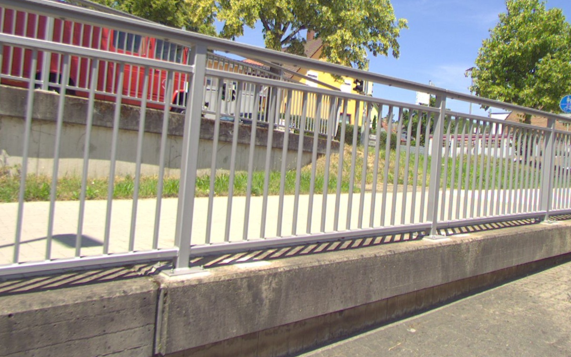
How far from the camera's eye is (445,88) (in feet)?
13.5

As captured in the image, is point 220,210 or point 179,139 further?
point 179,139

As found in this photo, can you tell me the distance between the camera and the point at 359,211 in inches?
237

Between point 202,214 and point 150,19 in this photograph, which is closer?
point 150,19

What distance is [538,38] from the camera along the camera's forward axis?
20551 millimetres

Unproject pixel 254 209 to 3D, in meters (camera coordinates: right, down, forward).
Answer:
(-0.37, 0.36, 5.74)

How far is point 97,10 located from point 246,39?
2.70ft

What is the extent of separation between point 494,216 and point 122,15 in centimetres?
499

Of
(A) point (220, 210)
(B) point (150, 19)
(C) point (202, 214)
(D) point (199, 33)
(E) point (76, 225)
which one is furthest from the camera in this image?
(A) point (220, 210)

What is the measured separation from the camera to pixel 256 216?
5245 millimetres

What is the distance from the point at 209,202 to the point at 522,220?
3.85 m

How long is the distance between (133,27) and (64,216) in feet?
9.28

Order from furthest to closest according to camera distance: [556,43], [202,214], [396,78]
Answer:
1. [556,43]
2. [202,214]
3. [396,78]

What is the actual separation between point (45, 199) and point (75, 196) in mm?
352

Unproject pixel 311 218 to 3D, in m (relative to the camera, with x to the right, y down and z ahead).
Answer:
(0.29, 0.42, 5.24)

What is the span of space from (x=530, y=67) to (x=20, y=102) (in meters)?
22.4

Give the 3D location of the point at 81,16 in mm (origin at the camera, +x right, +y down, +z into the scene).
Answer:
(-968, -740, 2222)

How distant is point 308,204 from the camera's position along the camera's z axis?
6335mm

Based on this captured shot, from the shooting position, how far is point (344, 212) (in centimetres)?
592

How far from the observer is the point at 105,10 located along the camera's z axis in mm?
2270

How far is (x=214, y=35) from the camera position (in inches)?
104

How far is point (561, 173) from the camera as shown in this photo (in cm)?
592

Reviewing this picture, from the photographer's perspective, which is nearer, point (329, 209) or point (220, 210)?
point (220, 210)
